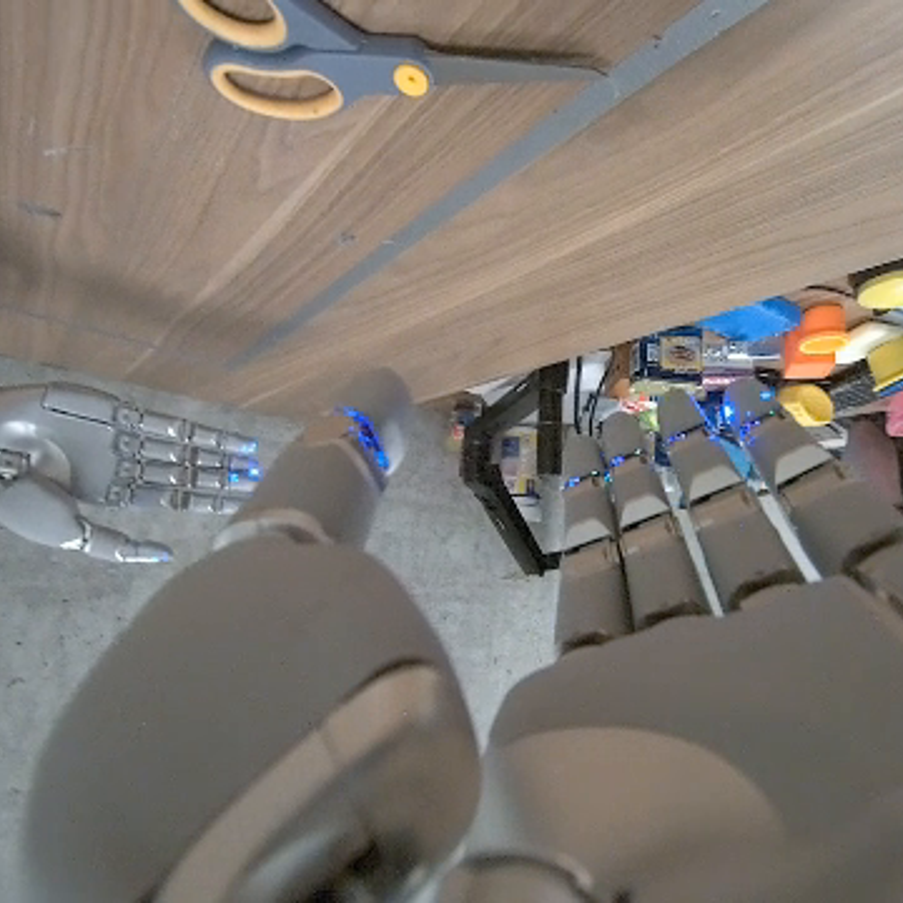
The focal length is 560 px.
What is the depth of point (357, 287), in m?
0.510
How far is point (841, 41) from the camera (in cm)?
25.5
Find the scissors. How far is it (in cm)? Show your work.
Position in the image: (304, 46)
Endpoints: (204, 60), (558, 60)
Span in the image = 558 - 204 = 354 px
Physical span ≈ 17.2 cm
Depth = focal length * physical span / span in the image = 560 * 17.2 / 354 = 27.2 cm
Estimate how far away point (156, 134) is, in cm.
33.6
